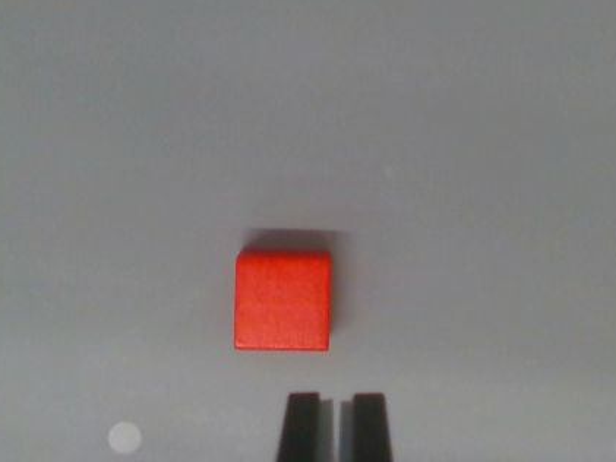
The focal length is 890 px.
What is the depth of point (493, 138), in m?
0.433
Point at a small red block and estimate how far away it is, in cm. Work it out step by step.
Pixel: (283, 285)
Endpoints: (281, 350), (284, 251)
Span in pixels = sqrt((284 - 281)^2 + (350 - 251)^2) = 99 px
True span: about 4.6 cm
Depth = focal length * true span / span in pixels = 890 * 4.6 / 99 = 41.4 cm
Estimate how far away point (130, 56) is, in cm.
43.2
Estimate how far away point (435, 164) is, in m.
0.434
